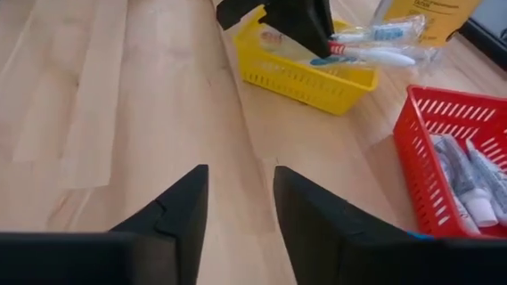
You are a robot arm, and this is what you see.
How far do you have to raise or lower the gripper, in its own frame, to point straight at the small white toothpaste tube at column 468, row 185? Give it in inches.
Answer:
Down: 3.3 inches
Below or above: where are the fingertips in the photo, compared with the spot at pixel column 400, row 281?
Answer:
Above
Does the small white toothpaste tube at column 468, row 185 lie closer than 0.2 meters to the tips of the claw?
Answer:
No
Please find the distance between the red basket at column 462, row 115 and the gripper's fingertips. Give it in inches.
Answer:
11.9 inches
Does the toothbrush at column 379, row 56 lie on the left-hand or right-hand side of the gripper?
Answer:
Right
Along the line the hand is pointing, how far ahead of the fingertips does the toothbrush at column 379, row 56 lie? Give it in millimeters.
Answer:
211 millimeters
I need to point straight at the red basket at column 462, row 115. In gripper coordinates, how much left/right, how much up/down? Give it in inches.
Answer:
Right: 9.3 inches, down: 1.4 inches
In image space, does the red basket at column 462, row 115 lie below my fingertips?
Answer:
No
